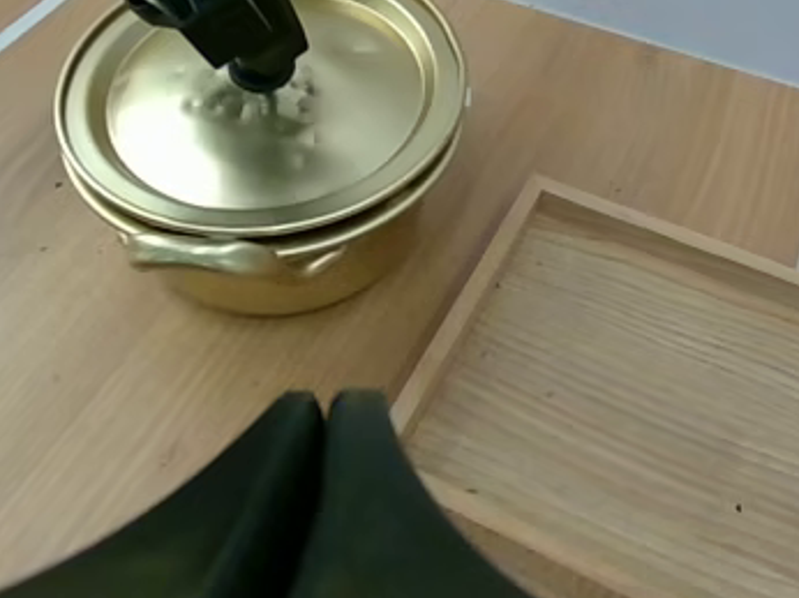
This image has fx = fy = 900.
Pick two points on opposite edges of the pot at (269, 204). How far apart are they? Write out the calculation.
Physical span ≈ 16.6 cm
Edges: (105, 219), (454, 39)
Span in pixels = sqrt((454 - 105)^2 + (219 - 39)^2) = 393 px
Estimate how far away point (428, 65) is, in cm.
39.4
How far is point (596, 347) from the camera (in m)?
0.37
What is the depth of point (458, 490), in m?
0.31
